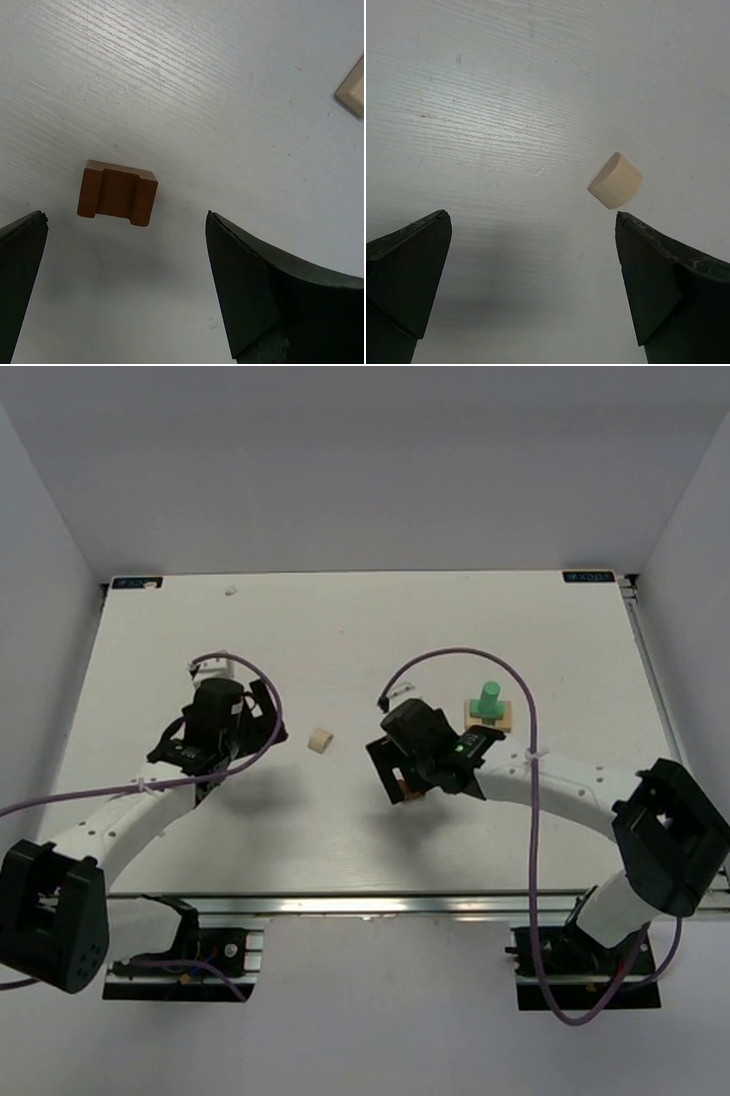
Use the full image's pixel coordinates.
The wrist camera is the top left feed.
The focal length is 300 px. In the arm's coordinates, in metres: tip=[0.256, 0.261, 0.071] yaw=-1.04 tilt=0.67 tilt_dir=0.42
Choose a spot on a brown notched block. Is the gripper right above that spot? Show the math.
Brown notched block: at (117, 192)
Spot straight below the gripper: (123, 200)
Offset right in the image ≈ -0.004 m
Offset up in the image ≈ 0.006 m
Image right, in the arm's axes = (cos(yaw), sin(yaw)) = (cos(-1.04), sin(-1.04)) = (0.506, -0.862)
Image up, in the arm's axes = (-sin(yaw), cos(yaw)) = (0.862, 0.506)
Move = offset right · image right + offset up · image up = -0.004 · (0.506, -0.862) + 0.006 · (0.862, 0.506) = (0.003, 0.006) m
Target = tip + move = (0.256, 0.261) + (0.003, 0.006) = (0.259, 0.267) m
Length of the move = √(0.003² + 0.006²) = 0.007 m
Lined up (within 0.02 m)? 0.007 < 0.02, so yes
